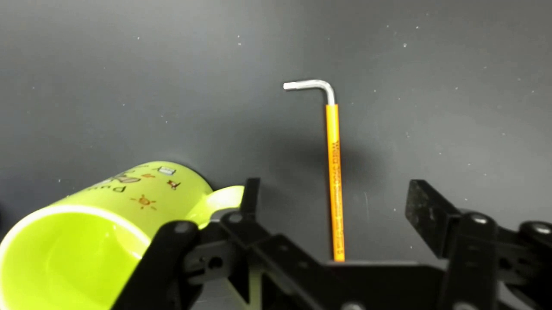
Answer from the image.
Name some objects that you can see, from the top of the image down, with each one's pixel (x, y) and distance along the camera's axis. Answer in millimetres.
orange hex key: [331, 109]; 215 mm
yellow-green mug: [79, 251]; 182 mm

